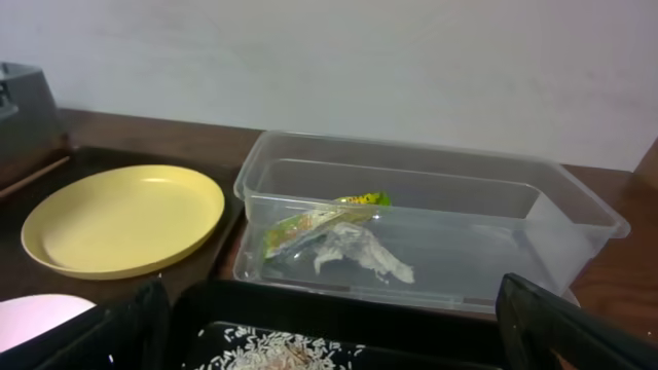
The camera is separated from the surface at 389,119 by 58cm.
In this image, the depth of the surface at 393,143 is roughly 36cm.
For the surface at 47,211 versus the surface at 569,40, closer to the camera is the surface at 47,211.
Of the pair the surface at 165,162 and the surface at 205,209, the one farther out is the surface at 165,162.
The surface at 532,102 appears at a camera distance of 55cm.
